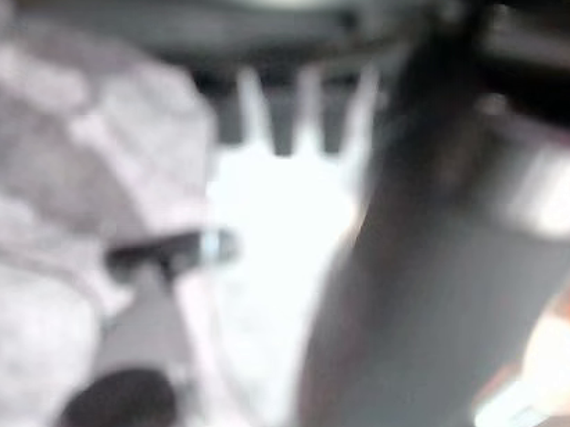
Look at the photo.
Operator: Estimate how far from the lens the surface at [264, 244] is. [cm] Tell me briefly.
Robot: Relative to the camera, the surface at [264, 244] sits at a depth of 21 cm.
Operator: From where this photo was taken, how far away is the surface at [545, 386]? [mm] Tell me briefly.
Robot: From the viewpoint of this photo, the surface at [545, 386] is 321 mm away.
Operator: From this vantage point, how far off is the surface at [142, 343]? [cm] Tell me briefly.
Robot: Measured from the camera, the surface at [142, 343] is 34 cm away.
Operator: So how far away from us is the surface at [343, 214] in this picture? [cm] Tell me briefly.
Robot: The range from the camera to the surface at [343, 214] is 17 cm.
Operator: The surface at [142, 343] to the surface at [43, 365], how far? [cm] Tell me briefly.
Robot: A string stretched from the surface at [142, 343] to the surface at [43, 365] would measure 33 cm.
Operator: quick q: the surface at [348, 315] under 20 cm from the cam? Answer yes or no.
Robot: yes
